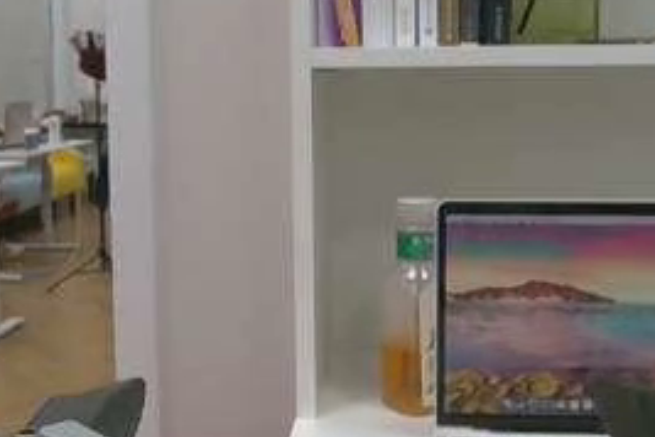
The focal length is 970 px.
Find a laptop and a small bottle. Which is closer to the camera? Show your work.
Laptop: at (567, 298), depth ≈ 82.0 cm
Small bottle: at (408, 359), depth ≈ 91.3 cm
Depths: 82.0 < 91.3
Answer: laptop
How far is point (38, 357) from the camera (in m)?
3.75
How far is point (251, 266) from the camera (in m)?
1.16
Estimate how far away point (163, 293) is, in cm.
117.4
